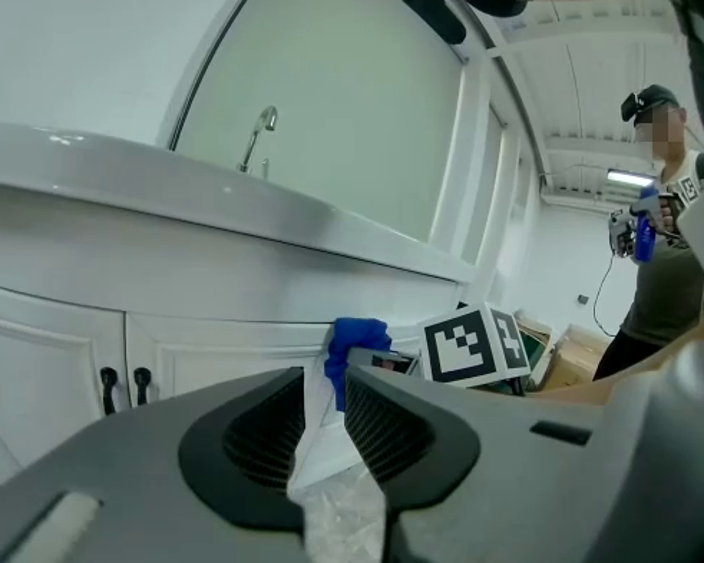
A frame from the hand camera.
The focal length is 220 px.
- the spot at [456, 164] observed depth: 57 in
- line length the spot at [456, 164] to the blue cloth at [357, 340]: 67 in
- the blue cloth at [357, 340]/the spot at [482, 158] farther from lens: the spot at [482, 158]
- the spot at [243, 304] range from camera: 8 in
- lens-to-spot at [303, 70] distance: 26 in
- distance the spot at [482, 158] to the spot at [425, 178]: 27 in
